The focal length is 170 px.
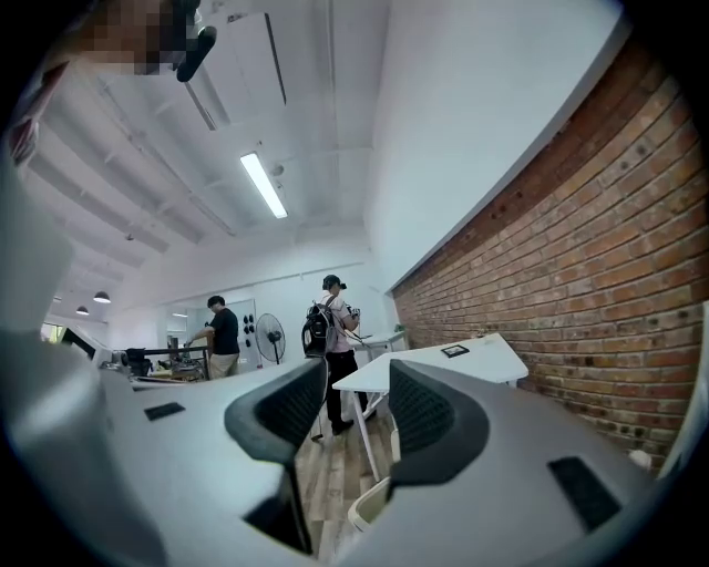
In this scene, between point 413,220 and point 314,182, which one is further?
point 314,182

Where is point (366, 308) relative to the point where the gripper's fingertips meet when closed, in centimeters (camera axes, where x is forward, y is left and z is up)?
(288.2, -18.9, -48.0)

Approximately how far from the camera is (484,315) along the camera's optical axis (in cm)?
89.5

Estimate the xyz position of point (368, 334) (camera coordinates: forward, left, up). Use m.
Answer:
(2.862, -0.217, -0.994)

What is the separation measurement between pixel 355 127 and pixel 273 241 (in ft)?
8.580

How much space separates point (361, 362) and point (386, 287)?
137.9 centimetres

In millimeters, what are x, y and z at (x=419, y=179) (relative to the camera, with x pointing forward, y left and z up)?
(1088, -471, 741)

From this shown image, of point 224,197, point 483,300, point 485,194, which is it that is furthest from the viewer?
point 224,197

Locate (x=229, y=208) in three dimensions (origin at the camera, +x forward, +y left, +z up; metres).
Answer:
(2.524, 2.354, 1.316)

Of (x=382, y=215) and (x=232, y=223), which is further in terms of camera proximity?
(x=232, y=223)

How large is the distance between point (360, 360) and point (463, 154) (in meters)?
2.962

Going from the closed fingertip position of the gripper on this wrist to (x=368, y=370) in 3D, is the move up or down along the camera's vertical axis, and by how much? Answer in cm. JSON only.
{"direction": "down", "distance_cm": 46.5}

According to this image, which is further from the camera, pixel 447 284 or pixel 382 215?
pixel 382 215

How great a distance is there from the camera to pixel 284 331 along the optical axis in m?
2.824

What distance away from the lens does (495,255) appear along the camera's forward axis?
2.464ft

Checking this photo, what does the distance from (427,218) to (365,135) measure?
4.846 feet

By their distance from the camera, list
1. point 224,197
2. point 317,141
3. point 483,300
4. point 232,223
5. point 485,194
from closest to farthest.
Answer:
point 485,194 < point 483,300 < point 317,141 < point 224,197 < point 232,223

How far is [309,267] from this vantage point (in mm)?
3152

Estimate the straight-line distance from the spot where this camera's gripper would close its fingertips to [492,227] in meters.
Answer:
1.029

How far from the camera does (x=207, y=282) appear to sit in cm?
295.5

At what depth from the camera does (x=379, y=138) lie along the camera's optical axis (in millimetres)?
1520

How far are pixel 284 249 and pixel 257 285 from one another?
89.3 centimetres

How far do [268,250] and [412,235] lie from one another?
2923 millimetres

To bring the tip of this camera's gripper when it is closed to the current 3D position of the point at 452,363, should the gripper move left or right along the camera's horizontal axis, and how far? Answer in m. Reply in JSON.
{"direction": "right", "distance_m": 0.421}

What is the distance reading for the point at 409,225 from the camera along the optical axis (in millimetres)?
1441

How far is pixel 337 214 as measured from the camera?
331.0cm

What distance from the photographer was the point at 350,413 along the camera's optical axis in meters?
1.587
